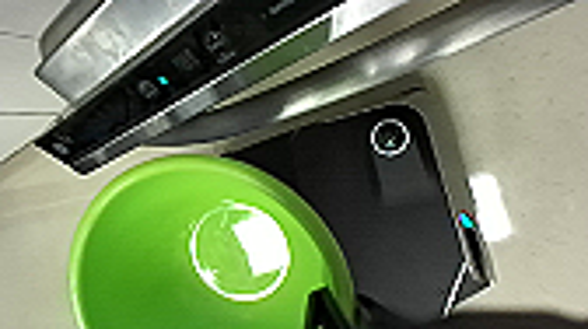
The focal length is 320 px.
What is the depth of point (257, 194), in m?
0.18
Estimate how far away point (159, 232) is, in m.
0.18
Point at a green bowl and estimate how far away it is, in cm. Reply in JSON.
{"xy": [208, 253], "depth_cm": 19.2}
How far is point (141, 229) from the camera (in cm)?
17.9
